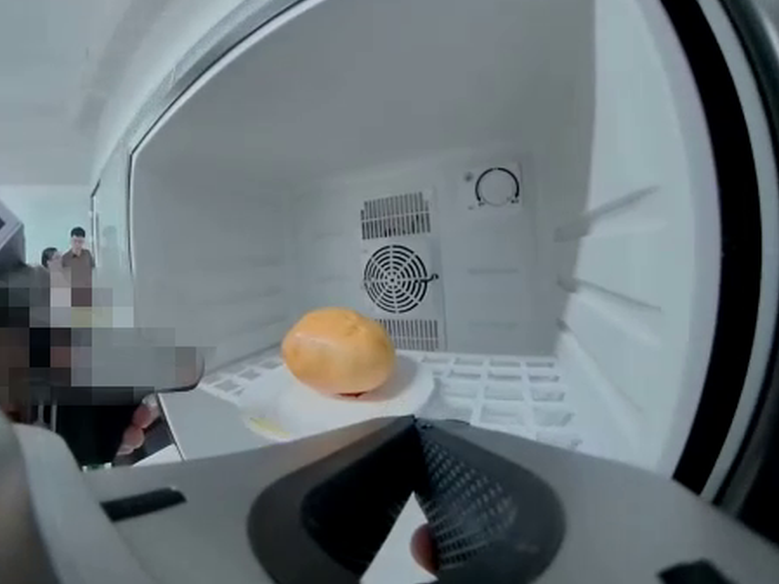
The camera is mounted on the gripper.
Q1. Determine the physical width of the round fan grille.
A1. Around 80 mm

Q2. Which one is closer to the lens, the round fan grille or the food at (339, 352), in this image?
A2. The food

Q3. Distance of the white plate from the lens?
A3. Around 183 mm

